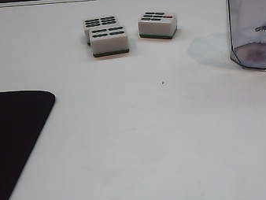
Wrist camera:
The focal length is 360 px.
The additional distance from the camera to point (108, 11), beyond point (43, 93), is 17.2 centimetres.
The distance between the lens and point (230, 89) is 34.8 centimetres.
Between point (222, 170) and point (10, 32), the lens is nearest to point (222, 170).
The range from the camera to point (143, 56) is 42.1 centimetres.
